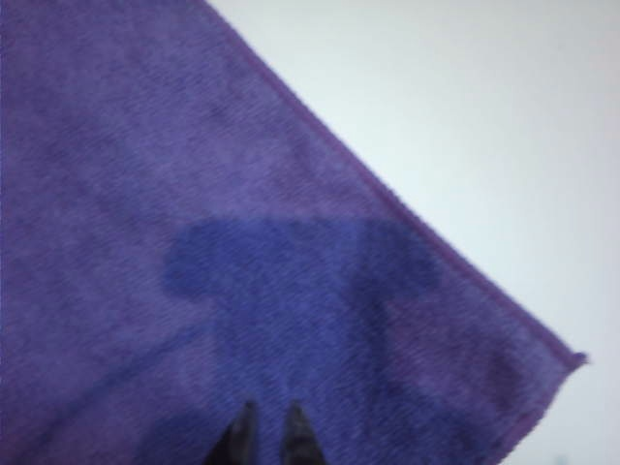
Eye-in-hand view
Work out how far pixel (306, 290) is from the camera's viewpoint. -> 0.149 m.
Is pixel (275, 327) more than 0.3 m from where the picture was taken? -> No.
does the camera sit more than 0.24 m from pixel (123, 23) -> No.
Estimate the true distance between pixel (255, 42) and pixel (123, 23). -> 0.047 m.
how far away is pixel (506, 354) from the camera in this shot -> 0.146 m.
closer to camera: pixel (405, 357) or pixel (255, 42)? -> Pixel (405, 357).
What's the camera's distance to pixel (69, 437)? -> 0.128 m.
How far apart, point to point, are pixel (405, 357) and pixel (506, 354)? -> 0.034 m.
